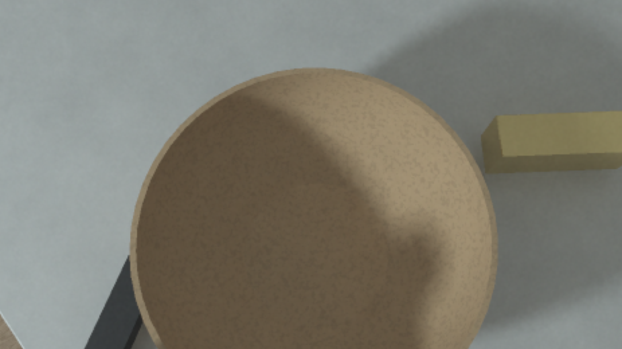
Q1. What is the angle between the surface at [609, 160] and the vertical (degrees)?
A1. about 0 deg

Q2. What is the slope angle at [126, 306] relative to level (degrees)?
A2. about 0 deg

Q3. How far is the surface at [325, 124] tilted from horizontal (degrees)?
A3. about 50 deg

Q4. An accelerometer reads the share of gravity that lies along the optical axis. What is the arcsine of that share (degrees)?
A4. about 73 deg

